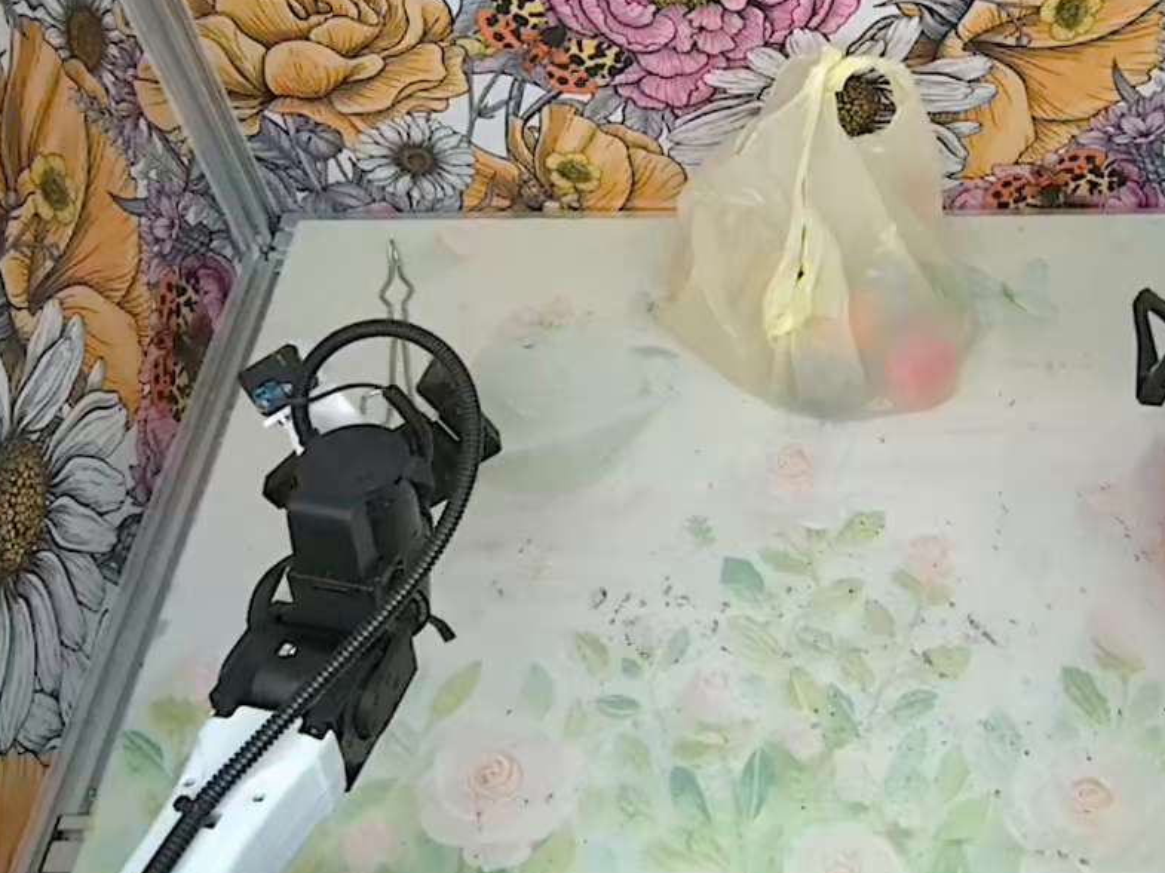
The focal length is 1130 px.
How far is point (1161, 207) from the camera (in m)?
1.29
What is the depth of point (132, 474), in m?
1.03
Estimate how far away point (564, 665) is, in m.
0.92
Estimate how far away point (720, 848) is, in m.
0.82
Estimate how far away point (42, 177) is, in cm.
90.0
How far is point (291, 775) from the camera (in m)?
0.52
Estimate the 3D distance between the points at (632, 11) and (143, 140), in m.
0.47
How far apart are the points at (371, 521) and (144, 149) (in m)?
0.66
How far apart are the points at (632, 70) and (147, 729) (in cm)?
71.5
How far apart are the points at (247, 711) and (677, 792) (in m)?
0.40
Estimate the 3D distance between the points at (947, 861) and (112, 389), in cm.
80.8
